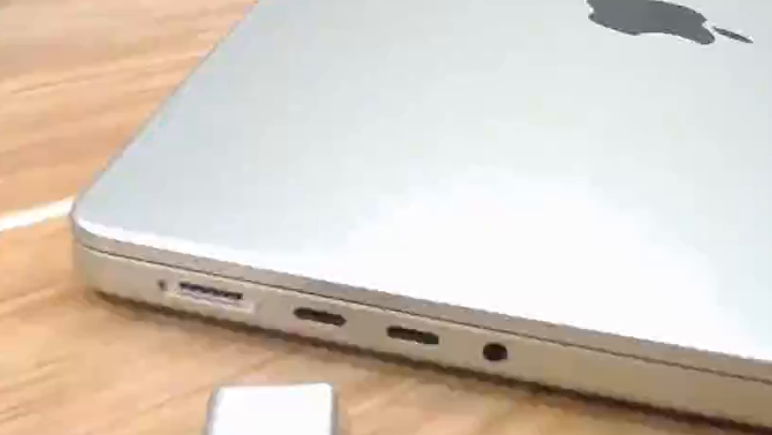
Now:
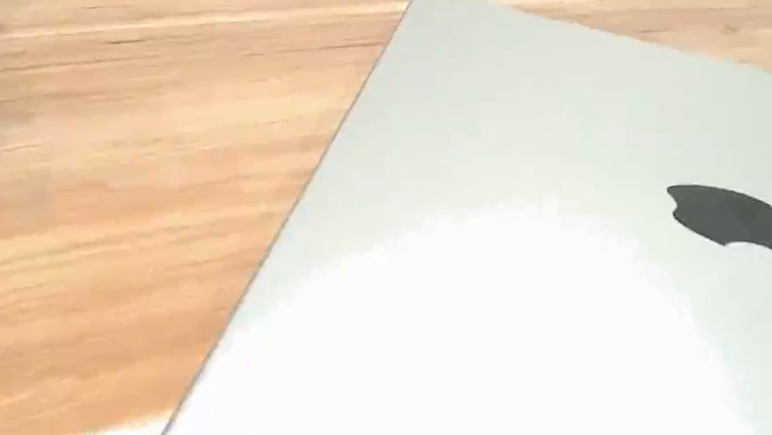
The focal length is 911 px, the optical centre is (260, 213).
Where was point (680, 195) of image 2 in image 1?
[598, 4]
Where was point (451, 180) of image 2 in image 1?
[381, 4]
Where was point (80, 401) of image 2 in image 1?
[48, 183]
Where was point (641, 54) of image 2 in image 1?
out of view
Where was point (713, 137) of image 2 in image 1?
out of view
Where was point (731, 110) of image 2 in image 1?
out of view
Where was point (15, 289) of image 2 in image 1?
out of view
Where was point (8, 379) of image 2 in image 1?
out of view
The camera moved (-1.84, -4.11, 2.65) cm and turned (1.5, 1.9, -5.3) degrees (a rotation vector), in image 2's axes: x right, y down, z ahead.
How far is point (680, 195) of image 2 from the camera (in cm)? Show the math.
Match in image 1: (598, 4)
Lens distortion: too large to triangulate
Estimated depth ≈ 24.5 cm
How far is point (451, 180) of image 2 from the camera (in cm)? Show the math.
Match in image 1: (381, 4)
Lens distortion: small
Corrected for the turn = (381, 4) rotated by (-1.5, -1.9, 5.3) degrees = (367, 40)
Parallax in y = 40 - 180 = -140 px
Pixels from centre = 40 - 213 = -173 px
Depth = (focal length × move down - pixels from centre × move ahead) / parallax = (911 × (-4.11) - (-173) × 2.65) / (-140) = (-3744.21 - (-458.45)) / (-140) = -3285.76 / (-140) = 23.5 cm
